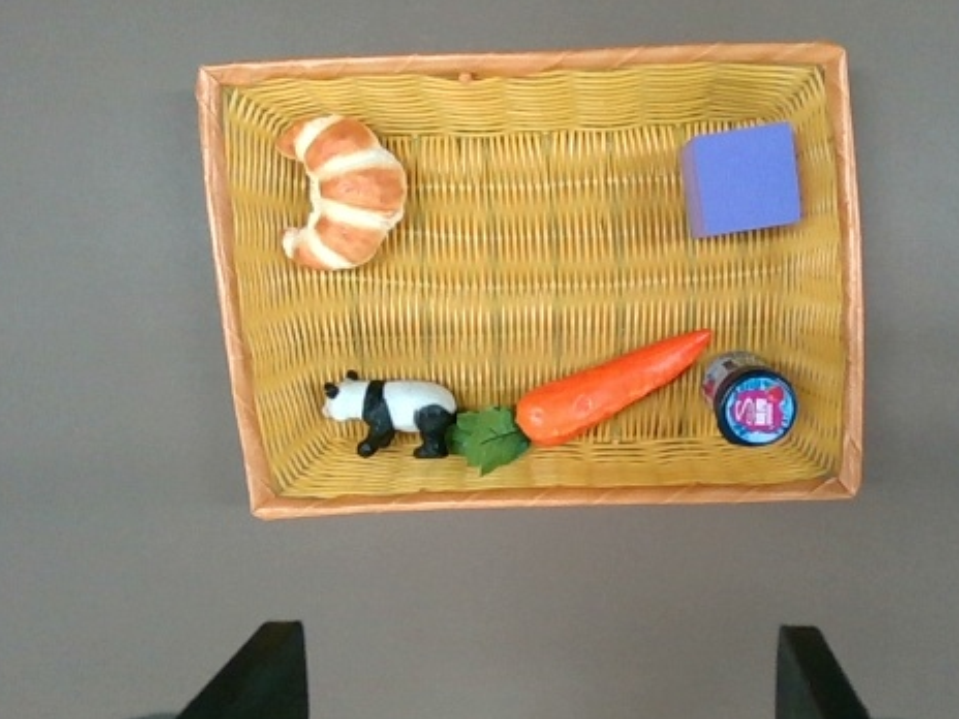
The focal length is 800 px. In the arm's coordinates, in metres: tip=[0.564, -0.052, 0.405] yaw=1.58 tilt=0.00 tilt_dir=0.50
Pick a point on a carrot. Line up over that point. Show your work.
Carrot: at (565, 408)
Going straight down, the gripper lands at: (575, 413)
Offset right in the image ≈ -0.007 m
Offset up in the image ≈ 0.003 m
Image right, in the arm's axes = (cos(yaw), sin(yaw)) = (cos(1.58), sin(1.58)) = (-0.009, 1.000)
Image up, in the arm's axes = (-sin(yaw), cos(yaw)) = (-1.000, -0.009)
Move = offset right × image right + offset up × image up = -0.007 × (-0.009, 1.000) + 0.003 × (-1.000, -0.009) = (-0.003, -0.007) m
Target = tip + move = (0.564, -0.052) + (-0.003, -0.007) = (0.561, -0.059) m
Distance to move = √((-0.003)² + (-0.007)²) = 0.008 m
Lined up already (within 0.02 m)? 0.008 < 0.02, so yes
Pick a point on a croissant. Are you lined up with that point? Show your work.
Croissant: at (358, 176)
Going straight down, the gripper lands at: (575, 413)
Offset right in the image ≈ -0.132 m
Offset up in the image ≈ 0.153 m
Image right, in the arm's axes = (cos(yaw), sin(yaw)) = (cos(1.58), sin(1.58)) = (-0.009, 1.000)
Image up, in the arm's axes = (-sin(yaw), cos(yaw)) = (-1.000, -0.009)
Move = offset right × image right + offset up × image up = -0.132 × (-0.009, 1.000) + 0.153 × (-1.000, -0.009) = (-0.152, -0.133) m
Target = tip + move = (0.564, -0.052) + (-0.152, -0.133) = (0.412, -0.185) m
Distance to move = √((-0.152)² + (-0.133)²) = 0.202 m
Lined up (within 0.02 m)? 0.202 ≥ 0.02, so no
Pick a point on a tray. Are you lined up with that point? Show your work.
Tray: at (540, 257)
Going straight down, the gripper lands at: (575, 413)
Offset right in the image ≈ -0.023 m
Offset up in the image ≈ 0.104 m
Image right, in the arm's axes = (cos(yaw), sin(yaw)) = (cos(1.58), sin(1.58)) = (-0.009, 1.000)
Image up, in the arm's axes = (-sin(yaw), cos(yaw)) = (-1.000, -0.009)
Move = offset right × image right + offset up × image up = -0.023 × (-0.009, 1.000) + 0.104 × (-1.000, -0.009) = (-0.104, -0.024) m
Target = tip + move = (0.564, -0.052) + (-0.104, -0.024) = (0.460, -0.076) m
Distance to move = √((-0.104)² + (-0.024)²) = 0.107 m
Lined up (within 0.02 m)? 0.107 ≥ 0.02, so no
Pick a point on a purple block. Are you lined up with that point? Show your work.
Purple block: at (738, 174)
Going straight down, the gripper lands at: (575, 413)
Offset right in the image ≈ 0.101 m
Offset up in the image ≈ 0.148 m
Image right, in the arm's axes = (cos(yaw), sin(yaw)) = (cos(1.58), sin(1.58)) = (-0.009, 1.000)
Image up, in the arm's axes = (-sin(yaw), cos(yaw)) = (-1.000, -0.009)
Move = offset right × image right + offset up × image up = 0.101 × (-0.009, 1.000) + 0.148 × (-1.000, -0.009) = (-0.149, 0.100) m
Target = tip + move = (0.564, -0.052) + (-0.149, 0.100) = (0.415, 0.048) m
Distance to move = √((-0.149)² + 0.100²) = 0.179 m
Lined up (within 0.02 m)? 0.179 ≥ 0.02, so no
